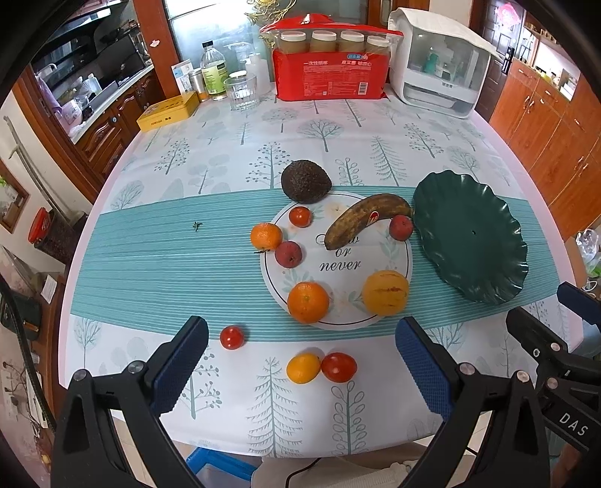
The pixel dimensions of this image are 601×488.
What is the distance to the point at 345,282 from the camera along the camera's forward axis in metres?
0.280

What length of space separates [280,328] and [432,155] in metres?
0.432

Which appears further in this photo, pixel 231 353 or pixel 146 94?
pixel 146 94

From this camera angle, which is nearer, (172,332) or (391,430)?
(391,430)

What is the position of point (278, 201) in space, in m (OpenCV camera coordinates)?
(-0.031, -0.079, 0.341)

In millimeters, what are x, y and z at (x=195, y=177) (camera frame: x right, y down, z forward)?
(-194, -144, 382)

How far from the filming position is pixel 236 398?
220mm

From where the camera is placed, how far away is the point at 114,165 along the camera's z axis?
1078 millimetres

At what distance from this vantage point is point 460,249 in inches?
11.02

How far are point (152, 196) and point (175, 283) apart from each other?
8.19 inches

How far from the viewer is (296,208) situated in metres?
0.305

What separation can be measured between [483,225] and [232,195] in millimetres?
424

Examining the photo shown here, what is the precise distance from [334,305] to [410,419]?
0.175 m

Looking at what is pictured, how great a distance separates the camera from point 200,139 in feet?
1.453

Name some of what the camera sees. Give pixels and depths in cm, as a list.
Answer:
- red tomato (339, 366): 21.1 cm
- yellow striped melon (385, 292): 22.1 cm
- small yellow-orange citrus (303, 368): 21.2 cm
- browned banana (366, 218): 29.0 cm
- table (233, 157): 39.9 cm
- white round printed plate (337, 263): 29.1 cm

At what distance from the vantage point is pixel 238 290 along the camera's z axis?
0.281 meters

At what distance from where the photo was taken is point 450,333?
0.238 m

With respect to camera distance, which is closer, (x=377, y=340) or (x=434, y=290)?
(x=377, y=340)
